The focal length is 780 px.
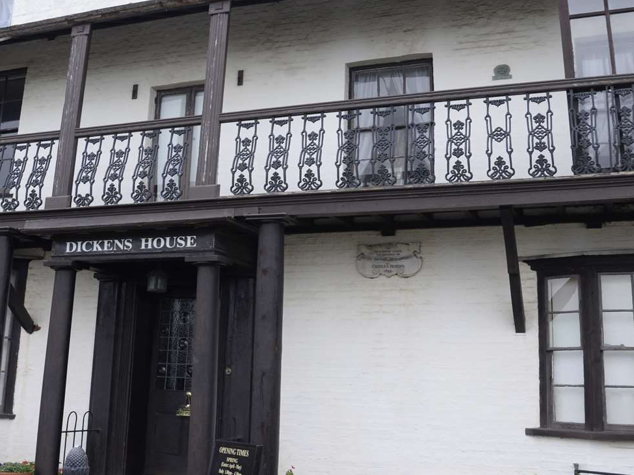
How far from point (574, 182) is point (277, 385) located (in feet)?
11.6

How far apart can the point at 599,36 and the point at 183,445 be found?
696 centimetres

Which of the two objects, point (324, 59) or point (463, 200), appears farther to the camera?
point (324, 59)

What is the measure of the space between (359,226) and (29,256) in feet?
15.9

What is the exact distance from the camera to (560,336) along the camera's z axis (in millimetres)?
8732

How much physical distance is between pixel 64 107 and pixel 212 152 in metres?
2.19

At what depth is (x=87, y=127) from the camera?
952cm

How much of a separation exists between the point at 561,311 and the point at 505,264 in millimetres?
780

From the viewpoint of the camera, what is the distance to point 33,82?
38.7ft

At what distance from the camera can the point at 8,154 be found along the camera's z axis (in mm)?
11539

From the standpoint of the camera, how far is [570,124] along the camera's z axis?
7.81 m

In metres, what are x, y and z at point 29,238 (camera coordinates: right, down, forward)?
(-3.77, 0.02, 10.11)

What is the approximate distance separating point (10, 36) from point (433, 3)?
215 inches

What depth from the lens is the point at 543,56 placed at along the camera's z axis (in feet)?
30.8

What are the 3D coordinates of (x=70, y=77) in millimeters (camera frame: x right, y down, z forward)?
(-3066, -1997, 9569)

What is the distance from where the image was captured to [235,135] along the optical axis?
33.1 feet

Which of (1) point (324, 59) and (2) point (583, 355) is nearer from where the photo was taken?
(2) point (583, 355)

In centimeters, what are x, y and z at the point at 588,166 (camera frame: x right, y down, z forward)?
(263, -70, 775)

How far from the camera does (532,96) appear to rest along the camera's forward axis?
29.1 ft

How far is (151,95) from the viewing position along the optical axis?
11.1 metres
